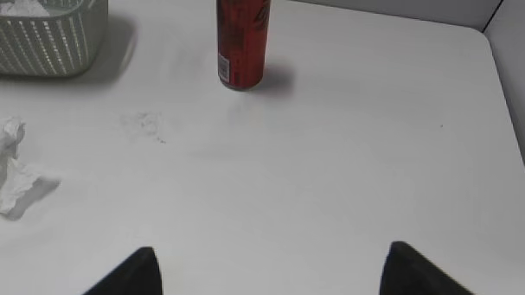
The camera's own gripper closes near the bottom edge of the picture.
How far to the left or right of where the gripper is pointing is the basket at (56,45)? Approximately 21.7 cm to the left.
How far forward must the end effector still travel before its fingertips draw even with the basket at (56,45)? 37.1 cm from the fingertips.
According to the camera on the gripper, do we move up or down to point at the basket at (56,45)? It's up.
